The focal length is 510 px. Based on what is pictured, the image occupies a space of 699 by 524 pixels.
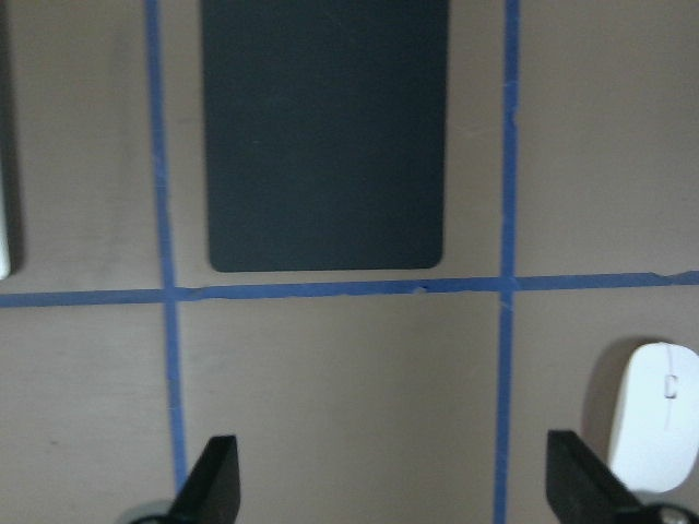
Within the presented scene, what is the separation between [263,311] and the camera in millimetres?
360

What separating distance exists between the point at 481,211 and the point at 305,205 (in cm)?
12.0

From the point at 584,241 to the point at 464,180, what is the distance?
9.4cm

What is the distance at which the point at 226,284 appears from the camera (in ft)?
1.172

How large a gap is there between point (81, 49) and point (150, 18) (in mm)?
51

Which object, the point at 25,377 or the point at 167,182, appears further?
the point at 25,377

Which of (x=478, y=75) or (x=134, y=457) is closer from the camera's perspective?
(x=478, y=75)

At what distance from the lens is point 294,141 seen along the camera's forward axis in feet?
1.117

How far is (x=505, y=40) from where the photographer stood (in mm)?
332

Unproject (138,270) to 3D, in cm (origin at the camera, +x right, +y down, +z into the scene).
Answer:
(-15.0, 0.6, 35.7)

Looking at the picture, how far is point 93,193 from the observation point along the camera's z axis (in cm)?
34.9

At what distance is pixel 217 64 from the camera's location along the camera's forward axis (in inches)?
13.16

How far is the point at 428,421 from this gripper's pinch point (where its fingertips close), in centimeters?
22.3

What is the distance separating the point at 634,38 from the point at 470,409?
0.275 m

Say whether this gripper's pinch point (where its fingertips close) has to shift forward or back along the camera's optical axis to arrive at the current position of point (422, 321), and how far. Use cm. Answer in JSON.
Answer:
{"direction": "forward", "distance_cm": 20.0}

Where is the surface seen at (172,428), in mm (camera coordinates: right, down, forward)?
(-132, 123, 374)

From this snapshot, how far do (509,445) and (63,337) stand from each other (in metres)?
0.333

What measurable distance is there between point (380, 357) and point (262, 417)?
9.7 cm

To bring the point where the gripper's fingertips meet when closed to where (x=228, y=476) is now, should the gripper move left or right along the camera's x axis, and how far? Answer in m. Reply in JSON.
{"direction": "left", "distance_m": 0.044}

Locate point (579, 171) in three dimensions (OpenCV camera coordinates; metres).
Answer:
(0.154, -0.061, 0.344)

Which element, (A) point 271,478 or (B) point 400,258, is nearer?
(B) point 400,258

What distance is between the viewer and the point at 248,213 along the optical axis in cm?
34.9

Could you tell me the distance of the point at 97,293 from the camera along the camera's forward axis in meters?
0.359

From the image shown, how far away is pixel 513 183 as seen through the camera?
345mm

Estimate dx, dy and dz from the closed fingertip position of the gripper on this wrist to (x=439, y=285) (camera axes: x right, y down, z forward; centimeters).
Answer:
(5.0, -4.1, 19.6)
